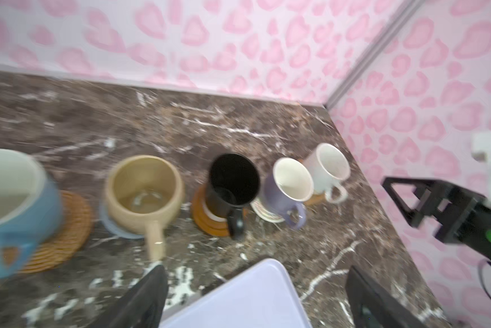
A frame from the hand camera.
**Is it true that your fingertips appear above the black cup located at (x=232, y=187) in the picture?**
No.

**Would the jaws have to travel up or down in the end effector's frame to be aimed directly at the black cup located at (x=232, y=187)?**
In gripper coordinates, pointing straight at the black cup located at (x=232, y=187) requires the gripper to move down.

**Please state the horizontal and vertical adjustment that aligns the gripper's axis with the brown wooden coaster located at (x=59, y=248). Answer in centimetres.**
Aligning the claw with the brown wooden coaster located at (x=59, y=248) in the gripper's own frame takes 26.5 cm left and 12.1 cm down.

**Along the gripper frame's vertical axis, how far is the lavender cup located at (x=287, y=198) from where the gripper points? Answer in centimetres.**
The TCP, moving up or down in the end effector's frame to center on the lavender cup located at (x=287, y=198), needs to go 11.5 cm down.

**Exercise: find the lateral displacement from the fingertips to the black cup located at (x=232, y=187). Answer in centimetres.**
Roughly 4.0 cm left for the black cup located at (x=232, y=187).

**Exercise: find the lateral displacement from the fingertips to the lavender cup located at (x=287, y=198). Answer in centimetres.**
Roughly 6.3 cm right for the lavender cup located at (x=287, y=198).

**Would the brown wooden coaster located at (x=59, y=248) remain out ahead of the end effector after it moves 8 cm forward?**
yes

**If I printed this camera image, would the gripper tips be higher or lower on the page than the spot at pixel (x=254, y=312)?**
In the camera image, the gripper tips appear higher than the spot at pixel (x=254, y=312).

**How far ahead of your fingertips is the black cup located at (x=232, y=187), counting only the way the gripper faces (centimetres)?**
Approximately 26.0 cm.

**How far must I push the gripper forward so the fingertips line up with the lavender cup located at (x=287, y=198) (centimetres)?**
Still 22.3 cm.

